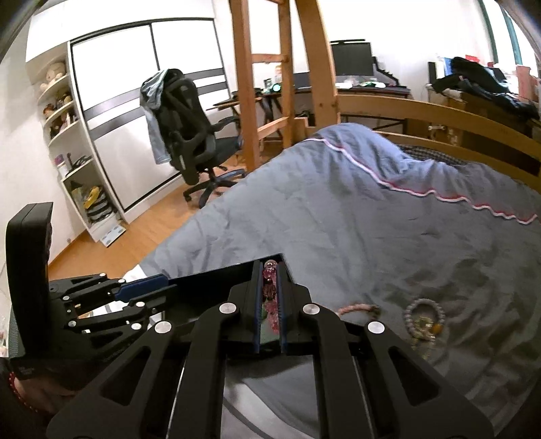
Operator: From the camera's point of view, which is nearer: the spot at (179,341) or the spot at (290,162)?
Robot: the spot at (179,341)
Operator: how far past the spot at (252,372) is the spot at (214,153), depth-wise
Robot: 111.2 cm
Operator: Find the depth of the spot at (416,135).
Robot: 126.9 cm
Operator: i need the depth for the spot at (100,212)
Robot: 158.3 cm
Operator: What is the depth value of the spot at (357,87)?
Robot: 119.9 cm
